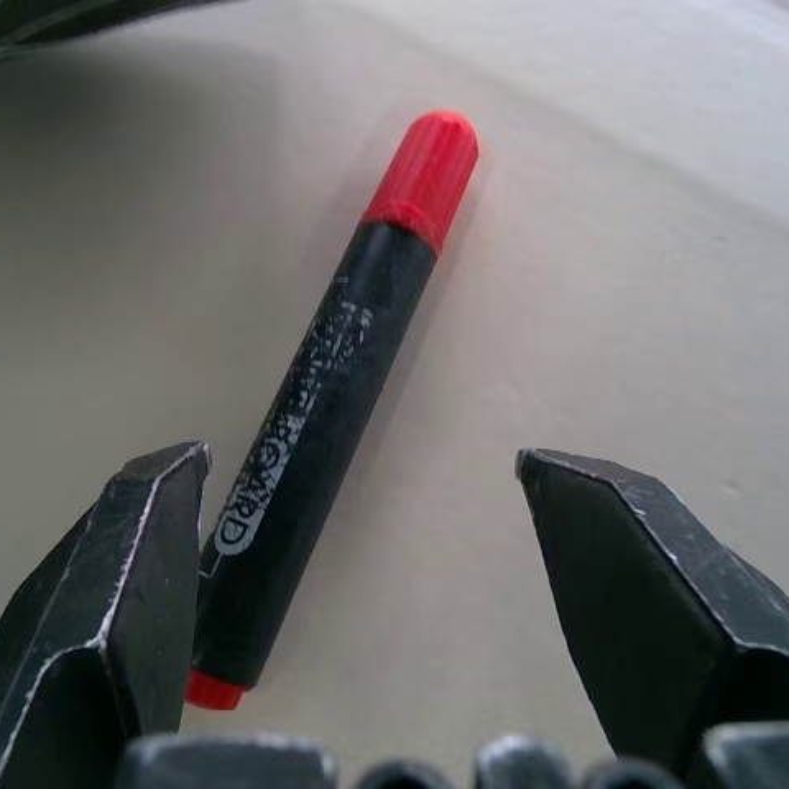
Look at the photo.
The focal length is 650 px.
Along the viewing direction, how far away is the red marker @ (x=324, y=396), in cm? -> I'd estimate 12.7 cm.
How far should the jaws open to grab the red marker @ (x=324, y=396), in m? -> Around 0.018 m across.
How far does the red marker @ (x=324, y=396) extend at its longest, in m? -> close to 0.134 m
